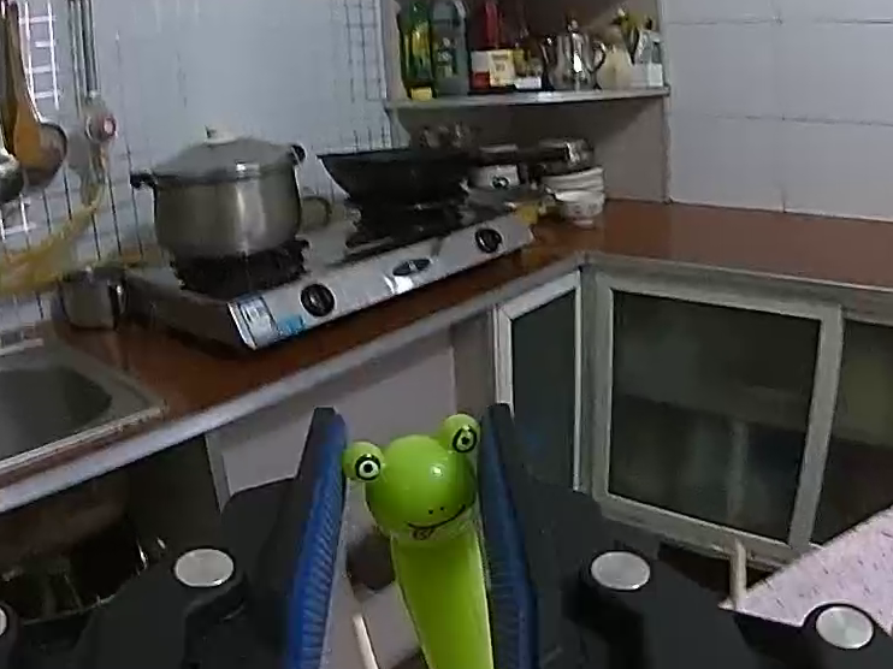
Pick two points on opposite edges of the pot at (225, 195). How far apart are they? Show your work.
Real size ≈ 23.1 cm
Edges: (155, 195), (298, 191)
Size in pixels = sqrt((298 - 155)^2 + (195 - 191)^2) = 143 px
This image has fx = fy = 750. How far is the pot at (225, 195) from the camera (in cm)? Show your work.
Distance from the camera = focal length * real size / size in pixels = 750 * 23.1 / 143 = 121.2 cm
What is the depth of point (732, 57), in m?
1.753
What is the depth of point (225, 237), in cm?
113.3
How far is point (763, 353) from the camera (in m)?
1.322
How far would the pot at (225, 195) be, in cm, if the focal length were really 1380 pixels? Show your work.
Distance from the camera = focal length * real size / size in pixels = 1380 * 23.1 / 143 = 222.9 cm
